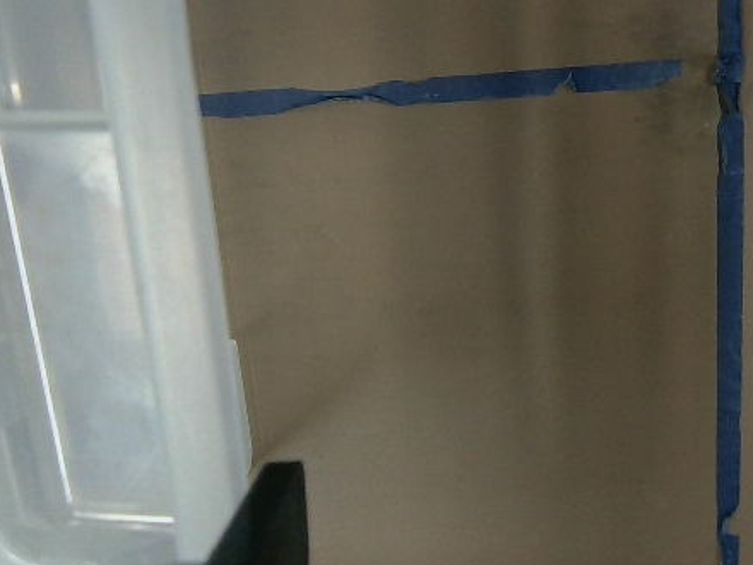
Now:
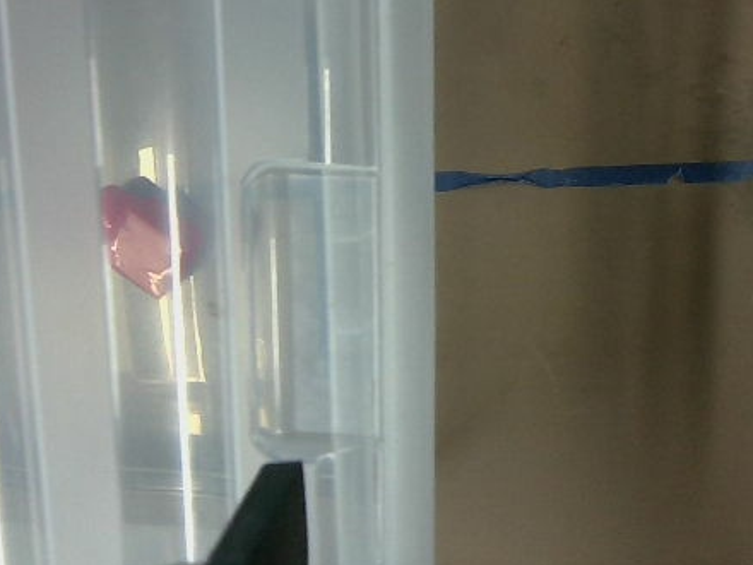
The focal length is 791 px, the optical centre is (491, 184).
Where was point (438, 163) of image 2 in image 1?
[258, 79]
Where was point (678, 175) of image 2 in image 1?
[567, 83]
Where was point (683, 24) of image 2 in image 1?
out of view
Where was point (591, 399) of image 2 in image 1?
[475, 364]
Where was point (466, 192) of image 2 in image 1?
[298, 115]
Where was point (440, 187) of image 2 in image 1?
[263, 109]
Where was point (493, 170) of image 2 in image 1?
[329, 85]
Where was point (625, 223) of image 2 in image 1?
[503, 147]
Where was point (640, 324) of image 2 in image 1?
[530, 273]
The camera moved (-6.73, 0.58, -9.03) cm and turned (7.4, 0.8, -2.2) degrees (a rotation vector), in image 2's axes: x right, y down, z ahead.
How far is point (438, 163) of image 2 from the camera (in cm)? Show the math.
Same point in image 1: (258, 79)
Lens distortion: small
Without the rotation = (258, 79) rotated by (-7.4, -0.8, 2.2) degrees = (250, 173)
Shift in x = 250 - 438 = -188 px
Pixels from centre = 250 - 491 = -241 px
Depth = (focal length * move right - pixels from centre * move ahead) / shift = (791 * (-6.73) - (-241) * (-9.03)) / (-188) = (-5323.43 - 2176.23) / (-188) = -7499.66 / (-188) = 39.9 cm
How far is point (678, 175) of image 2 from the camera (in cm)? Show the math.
Same point in image 1: (567, 83)
Lens distortion: small
Without the rotation = (567, 83) rotated by (-7.4, -0.8, 2.2) degrees = (557, 188)
Shift in x = 557 - 678 = -121 px
Pixels from centre = 557 - 491 = 66 px
Depth = (focal length * move right - pixels from centre * move ahead) / shift = (791 * (-6.73) - 66 * (-9.03)) / (-121) = (-5323.43 - (-595.98)) / (-121) = -4727.45 / (-121) = 39.1 cm
